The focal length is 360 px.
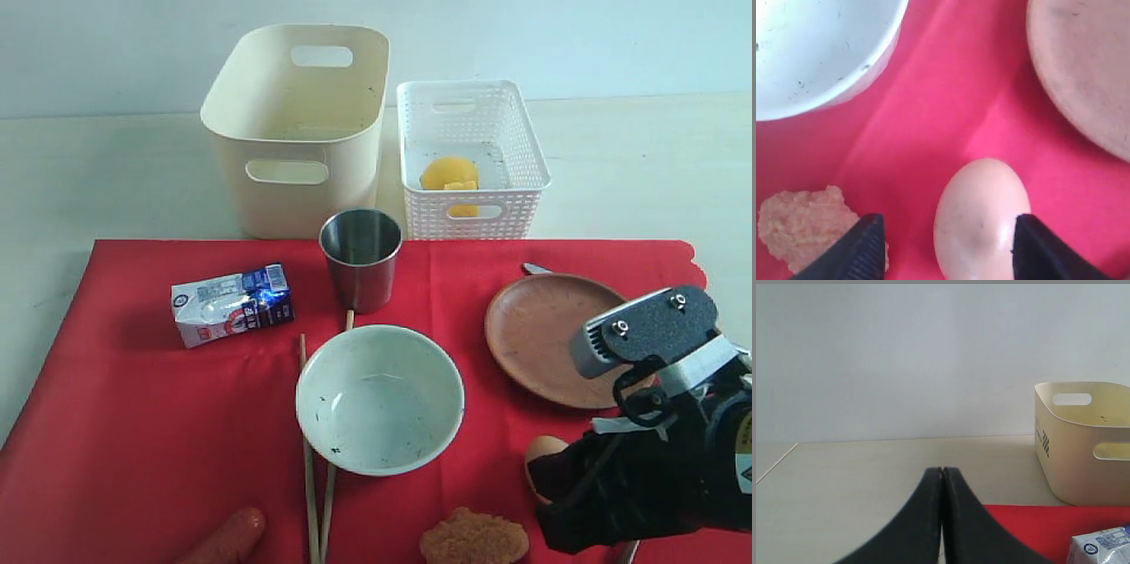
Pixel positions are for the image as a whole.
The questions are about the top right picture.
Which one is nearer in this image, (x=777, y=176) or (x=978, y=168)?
(x=978, y=168)

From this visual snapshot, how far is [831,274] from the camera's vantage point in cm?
8.0

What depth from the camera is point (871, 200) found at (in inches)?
7.42

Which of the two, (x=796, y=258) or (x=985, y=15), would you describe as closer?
(x=796, y=258)

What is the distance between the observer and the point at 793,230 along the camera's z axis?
0.168 meters

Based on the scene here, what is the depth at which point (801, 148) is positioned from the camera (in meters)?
0.202

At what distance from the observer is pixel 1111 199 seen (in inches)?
6.67

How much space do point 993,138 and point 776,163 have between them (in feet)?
0.395

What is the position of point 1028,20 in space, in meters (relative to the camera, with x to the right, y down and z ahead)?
(0.043, -0.060, 0.182)

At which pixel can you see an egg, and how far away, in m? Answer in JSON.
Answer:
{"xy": [981, 227], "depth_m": 0.143}

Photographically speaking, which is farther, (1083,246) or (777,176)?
(777,176)

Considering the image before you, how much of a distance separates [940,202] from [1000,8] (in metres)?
0.114

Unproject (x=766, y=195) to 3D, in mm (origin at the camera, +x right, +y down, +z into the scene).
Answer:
(-96, 30, 199)

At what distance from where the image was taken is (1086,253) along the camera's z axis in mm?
166

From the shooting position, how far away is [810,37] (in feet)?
0.699

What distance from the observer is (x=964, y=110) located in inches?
7.53

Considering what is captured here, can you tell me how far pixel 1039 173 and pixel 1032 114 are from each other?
0.100 feet

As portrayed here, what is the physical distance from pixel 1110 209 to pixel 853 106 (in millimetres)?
142
